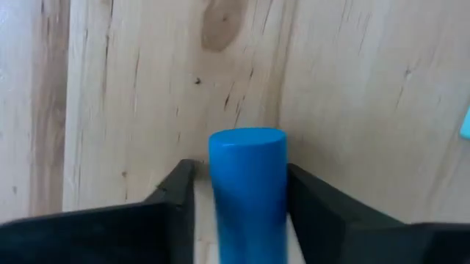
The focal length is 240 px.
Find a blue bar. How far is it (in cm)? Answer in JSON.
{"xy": [247, 149], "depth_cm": 8.1}
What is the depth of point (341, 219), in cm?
6.2
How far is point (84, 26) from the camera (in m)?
0.103
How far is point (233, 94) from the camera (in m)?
0.109
